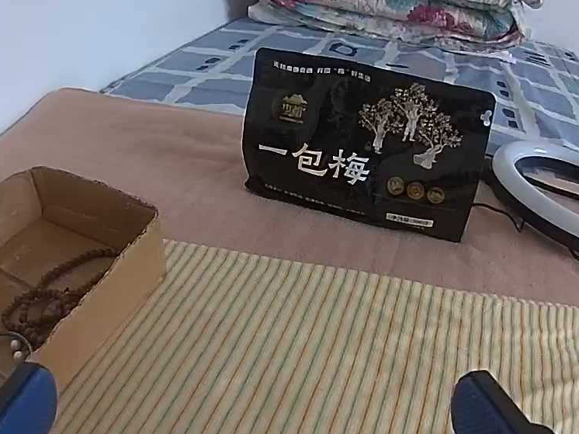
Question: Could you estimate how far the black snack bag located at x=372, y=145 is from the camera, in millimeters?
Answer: Roughly 438 millimeters.

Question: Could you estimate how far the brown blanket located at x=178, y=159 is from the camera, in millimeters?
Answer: Roughly 565 millimeters.

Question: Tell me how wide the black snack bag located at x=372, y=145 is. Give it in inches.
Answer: Roughly 5.8 inches.

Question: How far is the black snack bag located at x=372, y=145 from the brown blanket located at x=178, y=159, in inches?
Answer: Roughly 9.4 inches.

